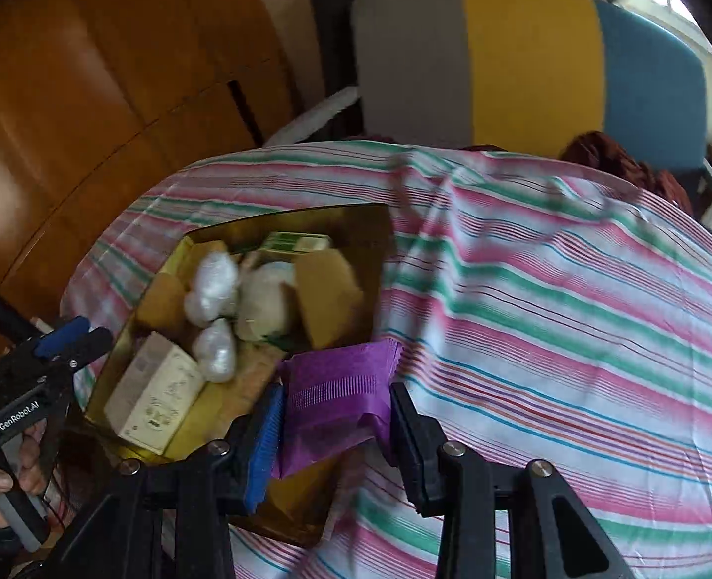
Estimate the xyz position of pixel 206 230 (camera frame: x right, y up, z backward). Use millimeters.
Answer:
(-192, 79, -355)

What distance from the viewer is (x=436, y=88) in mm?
738

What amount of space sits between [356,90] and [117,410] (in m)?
1.058

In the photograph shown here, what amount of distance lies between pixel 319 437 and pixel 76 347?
0.585 feet

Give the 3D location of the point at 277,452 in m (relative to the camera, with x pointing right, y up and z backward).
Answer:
(-0.029, -0.060, -0.098)

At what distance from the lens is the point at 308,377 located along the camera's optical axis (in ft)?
0.360

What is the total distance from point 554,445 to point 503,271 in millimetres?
161

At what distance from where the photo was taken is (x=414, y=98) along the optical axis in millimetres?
797

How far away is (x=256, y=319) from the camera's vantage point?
0.250 m

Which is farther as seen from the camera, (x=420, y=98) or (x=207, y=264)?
(x=420, y=98)

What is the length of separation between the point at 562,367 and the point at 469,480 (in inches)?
7.66

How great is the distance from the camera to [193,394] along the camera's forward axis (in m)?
0.241

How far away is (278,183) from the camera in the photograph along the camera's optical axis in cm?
47.7

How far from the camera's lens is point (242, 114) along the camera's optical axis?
1060 millimetres

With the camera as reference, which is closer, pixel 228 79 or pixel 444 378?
pixel 444 378

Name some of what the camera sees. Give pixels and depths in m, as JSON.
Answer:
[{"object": "gold tray", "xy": [371, 224], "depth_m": 0.302}, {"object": "purple packet", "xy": [336, 393], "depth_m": 0.101}, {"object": "striped cloth", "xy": [565, 333], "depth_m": 0.216}]

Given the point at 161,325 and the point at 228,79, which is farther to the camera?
the point at 228,79

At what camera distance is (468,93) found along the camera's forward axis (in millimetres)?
696
